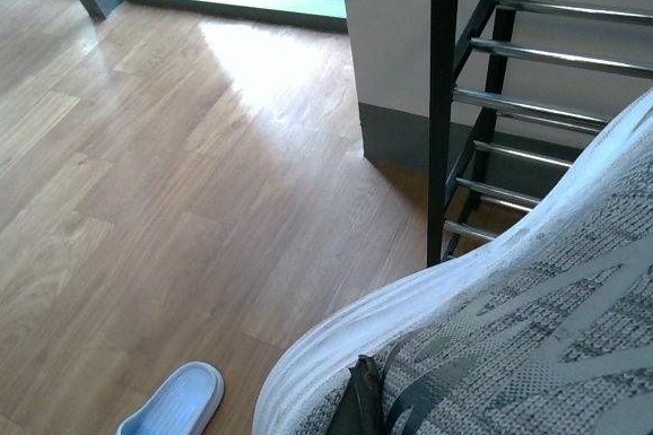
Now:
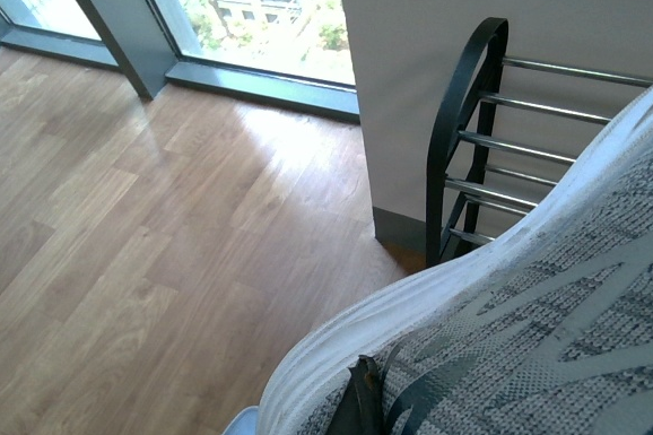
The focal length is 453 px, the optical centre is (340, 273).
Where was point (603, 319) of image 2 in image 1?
on the gripper
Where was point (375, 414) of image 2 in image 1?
on the gripper
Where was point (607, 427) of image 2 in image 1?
on the gripper
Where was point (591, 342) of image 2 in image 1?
on the gripper
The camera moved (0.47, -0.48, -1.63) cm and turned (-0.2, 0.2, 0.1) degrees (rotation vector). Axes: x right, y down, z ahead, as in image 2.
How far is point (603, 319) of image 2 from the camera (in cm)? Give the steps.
Match in image 1: it moves with the camera, so can't triangulate
Estimated depth ≈ 7.3 cm
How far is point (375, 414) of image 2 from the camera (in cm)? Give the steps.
Match in image 1: it moves with the camera, so can't triangulate
Estimated depth ≈ 7.5 cm
